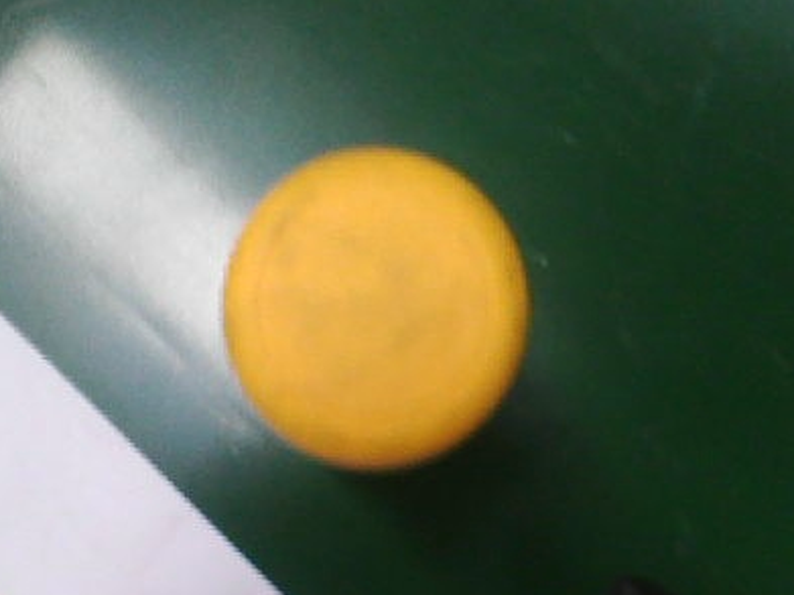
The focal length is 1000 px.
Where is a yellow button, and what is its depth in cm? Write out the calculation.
Pixel: (376, 285)
Edges: (376, 147), (376, 470)
Size in pixels = 470 - 147 = 323 px
Actual size ≈ 3.3 cm
Depth = focal length * actual size / size in pixels = 1000 * 3.3 / 323 = 10.2 cm
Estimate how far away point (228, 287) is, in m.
0.11
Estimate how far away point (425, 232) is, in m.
0.10
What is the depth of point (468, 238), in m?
0.10
